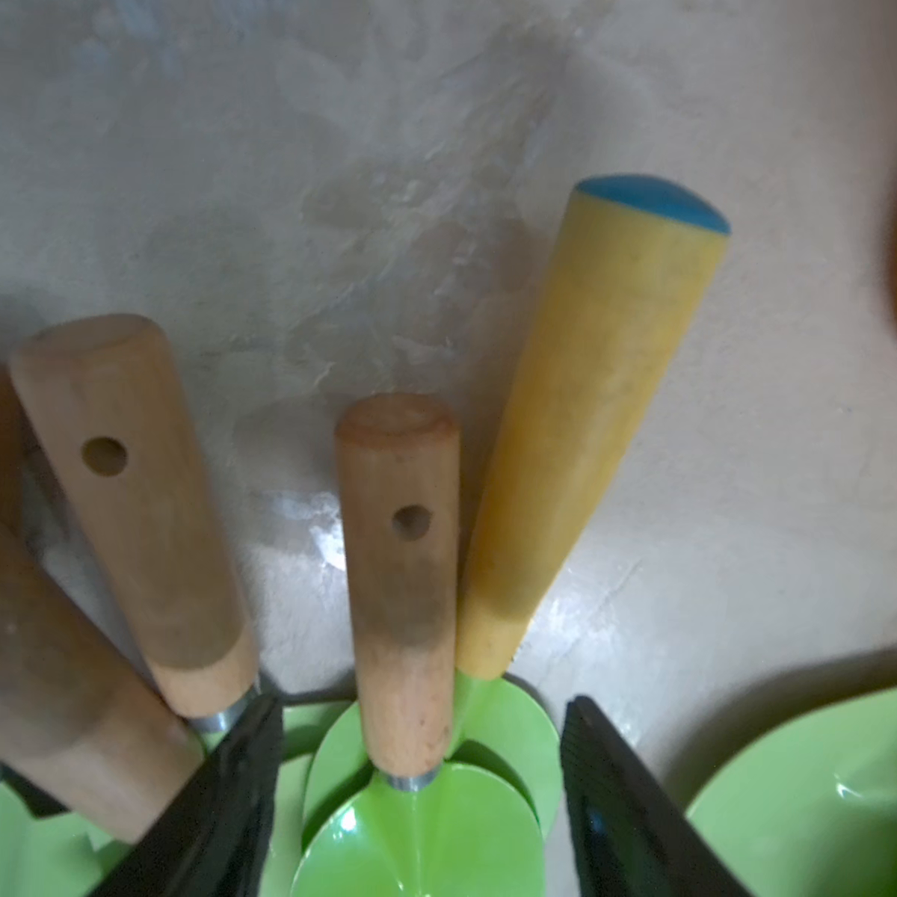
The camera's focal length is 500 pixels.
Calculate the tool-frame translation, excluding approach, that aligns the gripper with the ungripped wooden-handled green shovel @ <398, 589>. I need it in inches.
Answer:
left: 0.3 in, up: 0.9 in
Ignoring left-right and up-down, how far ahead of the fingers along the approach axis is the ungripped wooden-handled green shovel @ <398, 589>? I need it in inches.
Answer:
0.3 in
